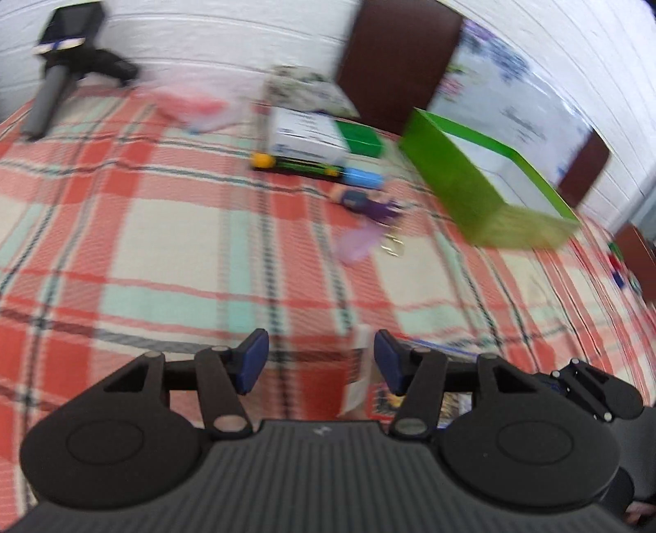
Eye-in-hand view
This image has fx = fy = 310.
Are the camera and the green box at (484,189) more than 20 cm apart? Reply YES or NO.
YES
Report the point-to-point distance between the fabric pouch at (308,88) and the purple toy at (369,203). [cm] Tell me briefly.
Straight line: 14.9 cm.
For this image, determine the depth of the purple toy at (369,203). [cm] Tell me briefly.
Somewhere near 27.4 cm.
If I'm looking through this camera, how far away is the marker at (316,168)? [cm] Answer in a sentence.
It's roughly 28.3 cm from the lens.
